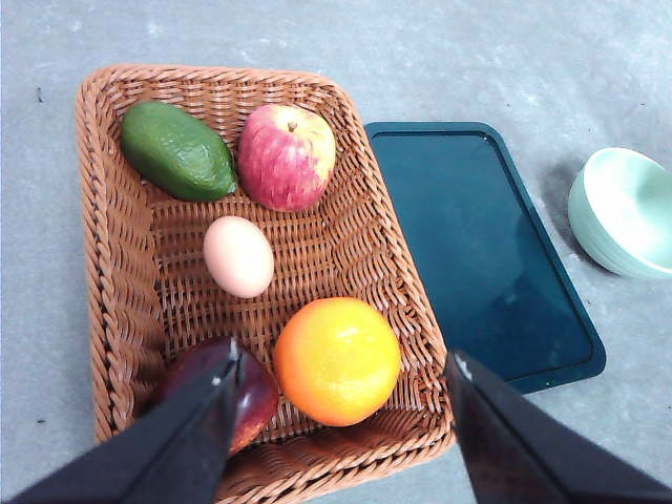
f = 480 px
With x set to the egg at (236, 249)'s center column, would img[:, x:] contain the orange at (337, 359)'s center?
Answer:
yes
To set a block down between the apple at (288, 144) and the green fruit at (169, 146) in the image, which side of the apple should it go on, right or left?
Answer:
left
